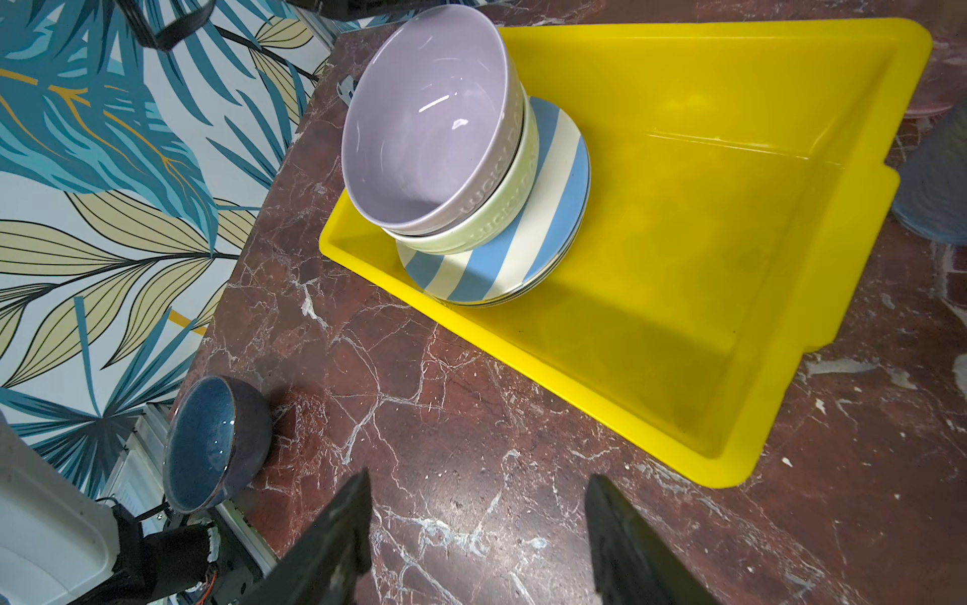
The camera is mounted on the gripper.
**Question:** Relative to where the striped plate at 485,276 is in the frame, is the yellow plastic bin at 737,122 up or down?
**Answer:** up

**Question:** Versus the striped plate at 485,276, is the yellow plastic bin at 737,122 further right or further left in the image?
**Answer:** right

